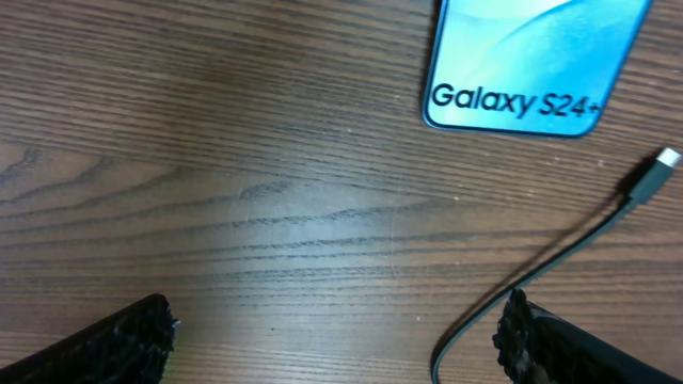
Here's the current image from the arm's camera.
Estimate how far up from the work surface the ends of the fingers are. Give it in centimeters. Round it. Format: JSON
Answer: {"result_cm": 8}
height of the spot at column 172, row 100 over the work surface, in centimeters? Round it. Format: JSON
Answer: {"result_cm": 0}
